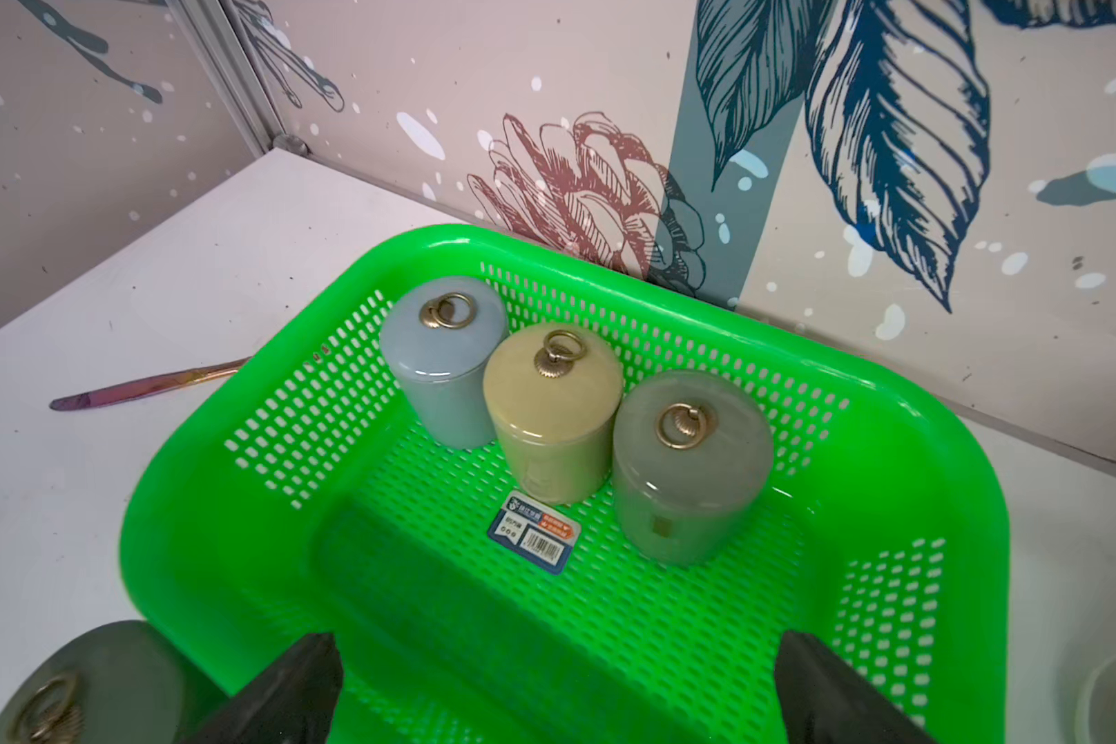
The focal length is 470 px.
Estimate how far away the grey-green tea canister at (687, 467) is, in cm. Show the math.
Physical span ≈ 7.5 cm
Edges: (614, 466), (771, 469)
Span in pixels = √((771 - 614)² + (469 - 466)²) = 157 px
Distance = focal length × physical span / span in pixels = 470 × 7.5 / 157 = 22.5 cm
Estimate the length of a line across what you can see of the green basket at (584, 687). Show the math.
Physical span ≈ 40.3 cm
Edges: (125, 519), (1006, 515)
Span in pixels = √((1006 - 125)² + (519 - 515)²) = 881 px
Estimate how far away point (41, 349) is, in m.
0.427
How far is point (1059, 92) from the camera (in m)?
0.249
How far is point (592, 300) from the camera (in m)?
0.301
